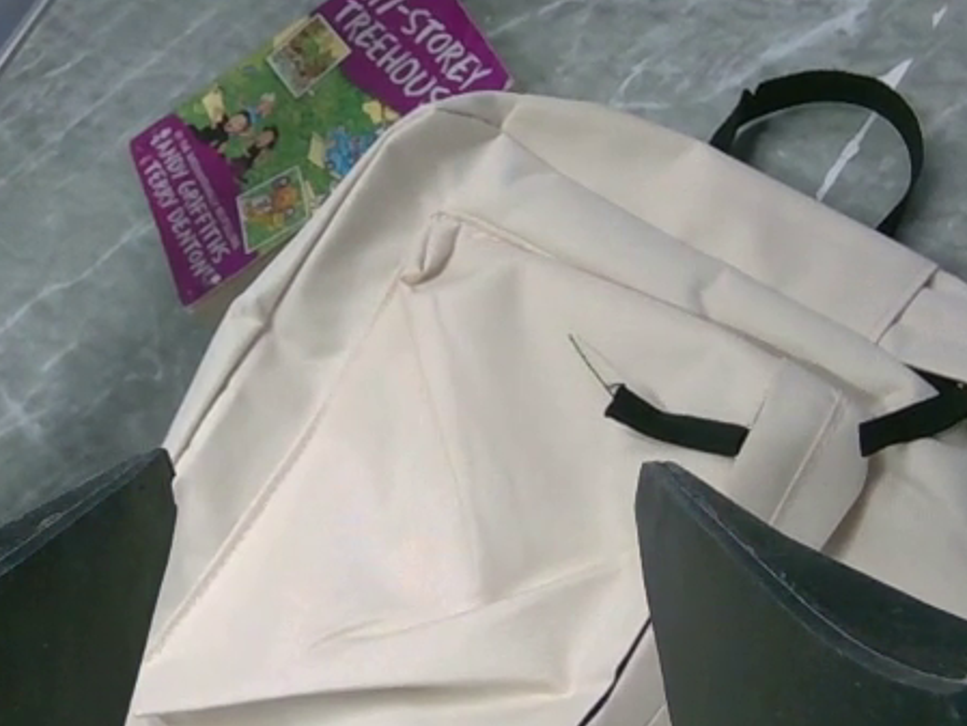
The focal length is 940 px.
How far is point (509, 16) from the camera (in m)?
0.492
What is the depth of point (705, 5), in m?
0.453
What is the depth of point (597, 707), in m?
0.280
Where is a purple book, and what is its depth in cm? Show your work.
Pixel: (246, 158)
Edges: (157, 224), (465, 9)
Span in pixels = √((465 − 157)² + (224 − 9)²) = 376 px
True span ≈ 19.6 cm
Distance from the camera = focal length × true span / span in pixels = 940 × 19.6 / 376 = 49.0 cm
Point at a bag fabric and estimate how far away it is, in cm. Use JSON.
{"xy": [397, 724], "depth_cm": 31.2}
